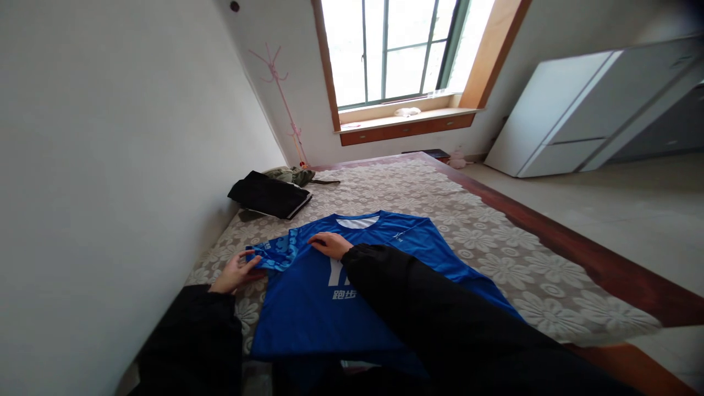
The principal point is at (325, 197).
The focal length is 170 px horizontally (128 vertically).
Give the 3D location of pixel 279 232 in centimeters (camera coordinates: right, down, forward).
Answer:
(-16.1, 16.5, 60.4)

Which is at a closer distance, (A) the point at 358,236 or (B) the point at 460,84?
(A) the point at 358,236

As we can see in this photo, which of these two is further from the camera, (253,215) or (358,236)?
(253,215)

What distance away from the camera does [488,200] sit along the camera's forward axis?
0.59 metres

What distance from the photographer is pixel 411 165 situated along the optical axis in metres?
0.90

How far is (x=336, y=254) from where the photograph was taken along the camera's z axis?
0.43 metres

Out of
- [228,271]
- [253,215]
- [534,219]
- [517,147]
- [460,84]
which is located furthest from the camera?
[460,84]

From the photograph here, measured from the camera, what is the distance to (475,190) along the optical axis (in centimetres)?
64.6

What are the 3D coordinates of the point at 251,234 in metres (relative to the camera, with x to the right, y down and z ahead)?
(-0.268, 0.179, 0.621)

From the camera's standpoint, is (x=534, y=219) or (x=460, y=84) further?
(x=460, y=84)

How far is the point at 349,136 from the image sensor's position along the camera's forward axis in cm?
196.5

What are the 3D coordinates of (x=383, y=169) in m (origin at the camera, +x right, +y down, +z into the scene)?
(0.302, -0.191, 0.897)

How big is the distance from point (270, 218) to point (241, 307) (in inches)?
14.29

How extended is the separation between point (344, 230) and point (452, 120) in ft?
7.61

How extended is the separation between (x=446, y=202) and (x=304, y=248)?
53.0 cm

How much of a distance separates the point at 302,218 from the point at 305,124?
1.49 metres

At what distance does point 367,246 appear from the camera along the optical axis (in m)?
0.42

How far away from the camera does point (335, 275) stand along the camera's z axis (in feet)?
1.40

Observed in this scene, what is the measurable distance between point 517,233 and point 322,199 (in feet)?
1.99

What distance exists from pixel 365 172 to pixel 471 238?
1.859 feet

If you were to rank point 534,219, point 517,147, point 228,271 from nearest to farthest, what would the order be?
point 228,271 < point 534,219 < point 517,147

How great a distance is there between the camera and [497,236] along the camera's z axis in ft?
1.51

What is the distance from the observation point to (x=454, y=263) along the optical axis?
40.2 cm
